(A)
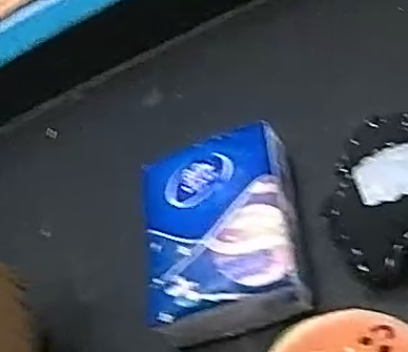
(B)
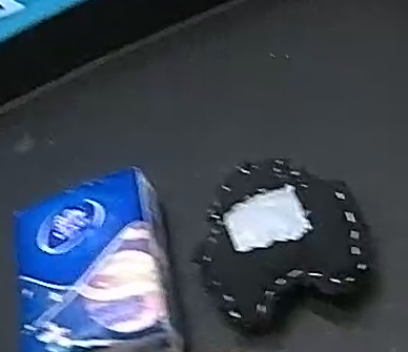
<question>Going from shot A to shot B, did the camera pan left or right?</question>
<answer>right</answer>
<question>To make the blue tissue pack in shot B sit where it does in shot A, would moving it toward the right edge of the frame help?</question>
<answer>yes</answer>
